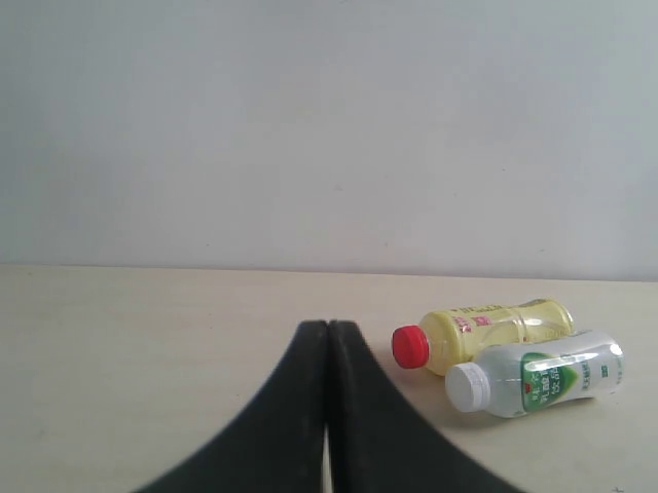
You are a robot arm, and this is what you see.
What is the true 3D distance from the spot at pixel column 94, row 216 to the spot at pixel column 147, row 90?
About 7 inches apart.
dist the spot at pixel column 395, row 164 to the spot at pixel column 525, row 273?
~11 inches
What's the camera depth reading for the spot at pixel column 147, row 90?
Maybe 24 inches.
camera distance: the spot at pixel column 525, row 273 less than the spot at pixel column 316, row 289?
no
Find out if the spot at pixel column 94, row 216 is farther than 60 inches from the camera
no
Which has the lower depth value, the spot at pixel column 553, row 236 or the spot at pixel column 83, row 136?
The spot at pixel column 83, row 136 is nearer.
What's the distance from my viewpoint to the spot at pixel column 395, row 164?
Somewhere near 27 inches.
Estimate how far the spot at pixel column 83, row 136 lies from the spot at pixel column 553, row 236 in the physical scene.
That's roughly 26 inches.
